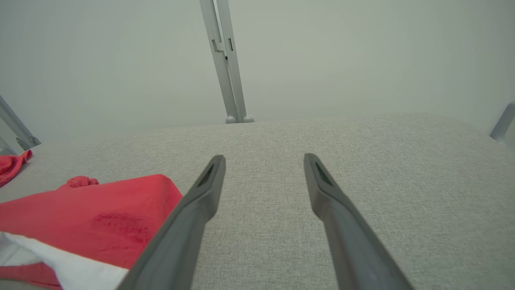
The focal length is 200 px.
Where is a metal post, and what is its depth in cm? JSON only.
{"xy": [221, 60], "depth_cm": 63.5}
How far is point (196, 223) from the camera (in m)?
0.074
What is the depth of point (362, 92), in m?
0.637
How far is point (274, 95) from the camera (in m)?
0.674
